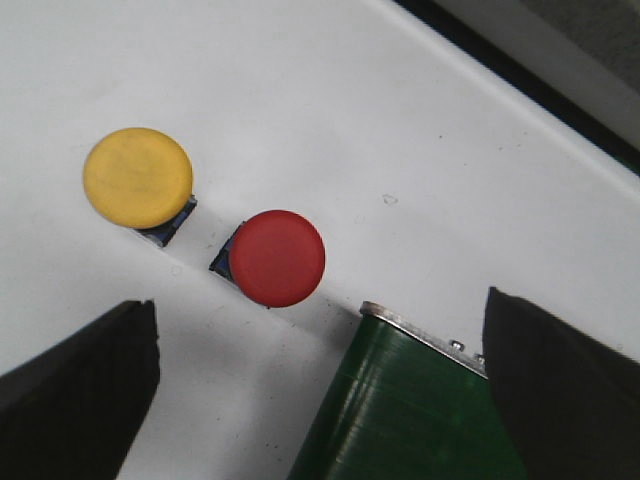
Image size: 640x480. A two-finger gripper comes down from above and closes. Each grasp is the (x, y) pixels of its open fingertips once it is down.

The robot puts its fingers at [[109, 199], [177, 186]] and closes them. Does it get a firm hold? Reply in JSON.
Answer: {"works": false, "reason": "too_narrow"}

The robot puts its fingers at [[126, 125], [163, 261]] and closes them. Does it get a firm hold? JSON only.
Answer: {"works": true}

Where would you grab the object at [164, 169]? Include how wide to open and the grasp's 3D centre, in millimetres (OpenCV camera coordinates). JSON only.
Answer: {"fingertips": [[66, 208], [215, 178]], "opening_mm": 61, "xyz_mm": [-76, -11, 211]}

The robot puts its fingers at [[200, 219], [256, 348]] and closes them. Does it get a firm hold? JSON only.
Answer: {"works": false, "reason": "slips"}

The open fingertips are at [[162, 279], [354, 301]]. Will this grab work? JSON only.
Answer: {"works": true}

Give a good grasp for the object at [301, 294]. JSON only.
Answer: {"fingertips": [[236, 202], [297, 325]]}

